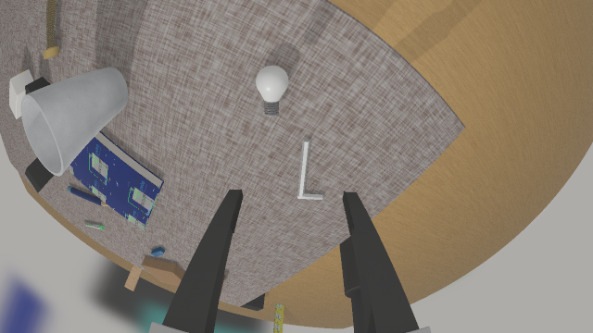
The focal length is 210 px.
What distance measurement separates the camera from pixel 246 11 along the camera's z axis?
12.7cm

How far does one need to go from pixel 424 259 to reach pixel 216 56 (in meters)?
2.831

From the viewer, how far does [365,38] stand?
0.137 m

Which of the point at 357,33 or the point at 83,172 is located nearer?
the point at 357,33

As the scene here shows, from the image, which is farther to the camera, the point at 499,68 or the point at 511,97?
the point at 511,97

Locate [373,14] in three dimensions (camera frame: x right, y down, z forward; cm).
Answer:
(36.6, -72.1, 77.6)

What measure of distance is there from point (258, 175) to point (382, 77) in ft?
0.498

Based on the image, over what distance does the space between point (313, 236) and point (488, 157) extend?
5.895ft

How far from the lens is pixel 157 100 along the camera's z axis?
0.168m

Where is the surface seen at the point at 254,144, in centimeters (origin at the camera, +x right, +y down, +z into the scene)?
(-4.0, -2.1, 19.7)

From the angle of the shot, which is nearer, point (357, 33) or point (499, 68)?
point (357, 33)

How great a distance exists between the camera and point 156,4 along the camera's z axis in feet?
0.373

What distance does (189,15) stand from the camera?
0.409 ft

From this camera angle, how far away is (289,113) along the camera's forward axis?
177 millimetres

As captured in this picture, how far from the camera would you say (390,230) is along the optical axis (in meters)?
1.708

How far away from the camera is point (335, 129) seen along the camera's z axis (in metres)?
0.185

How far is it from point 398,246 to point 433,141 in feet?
6.854
